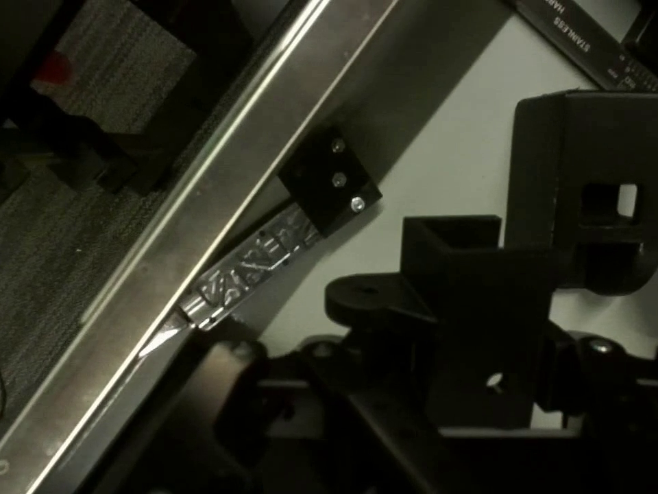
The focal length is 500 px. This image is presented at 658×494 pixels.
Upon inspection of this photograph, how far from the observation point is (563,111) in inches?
6.60

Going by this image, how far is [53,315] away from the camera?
1049 mm

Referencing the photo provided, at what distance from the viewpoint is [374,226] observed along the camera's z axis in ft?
0.72

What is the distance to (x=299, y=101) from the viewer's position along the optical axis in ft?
0.46

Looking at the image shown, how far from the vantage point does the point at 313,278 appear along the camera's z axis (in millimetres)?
223

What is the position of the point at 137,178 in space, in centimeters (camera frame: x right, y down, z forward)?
(-11.6, -4.1, 31.1)

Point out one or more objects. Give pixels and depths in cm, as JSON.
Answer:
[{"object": "box cutter", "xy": [255, 267], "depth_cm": 20.8}]

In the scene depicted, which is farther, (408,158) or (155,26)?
(155,26)

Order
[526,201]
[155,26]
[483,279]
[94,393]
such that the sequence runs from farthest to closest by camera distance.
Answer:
[155,26] > [526,201] > [94,393] > [483,279]

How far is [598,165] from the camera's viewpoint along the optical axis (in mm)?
172

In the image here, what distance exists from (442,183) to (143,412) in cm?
16.4

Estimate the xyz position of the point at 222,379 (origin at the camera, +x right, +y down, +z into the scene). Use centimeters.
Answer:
(-2.2, 2.8, 10.7)

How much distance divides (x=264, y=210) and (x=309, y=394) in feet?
0.37

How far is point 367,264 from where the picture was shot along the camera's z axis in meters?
0.22

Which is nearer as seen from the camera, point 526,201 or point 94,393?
point 94,393

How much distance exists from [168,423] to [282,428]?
0.03 m

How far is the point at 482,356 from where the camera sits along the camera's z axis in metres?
0.13

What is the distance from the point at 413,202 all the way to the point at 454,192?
0.061 ft
